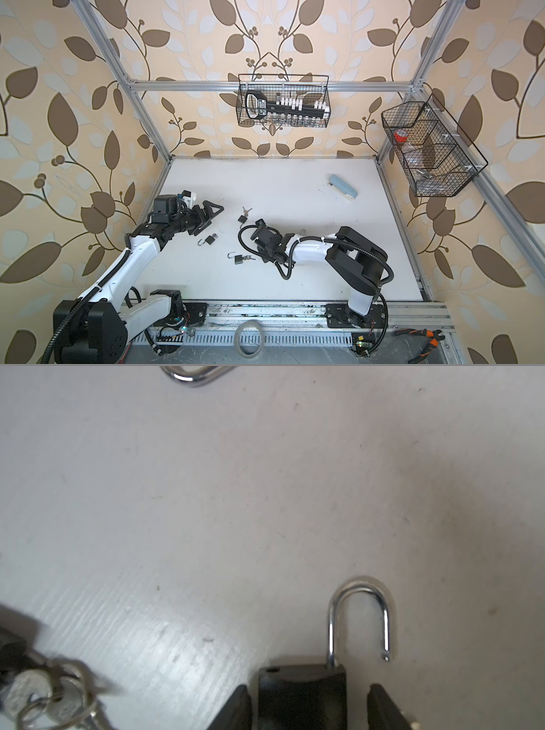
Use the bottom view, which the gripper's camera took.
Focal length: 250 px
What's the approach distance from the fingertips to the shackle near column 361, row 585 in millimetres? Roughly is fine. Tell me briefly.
Approximately 24 mm.
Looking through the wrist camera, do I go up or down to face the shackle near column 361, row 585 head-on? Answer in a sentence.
That's a move up.
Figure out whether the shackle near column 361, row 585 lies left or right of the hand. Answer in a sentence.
Pretty sure it's right.
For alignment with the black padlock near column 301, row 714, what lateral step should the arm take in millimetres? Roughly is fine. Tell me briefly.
From here, 2 mm to the left.
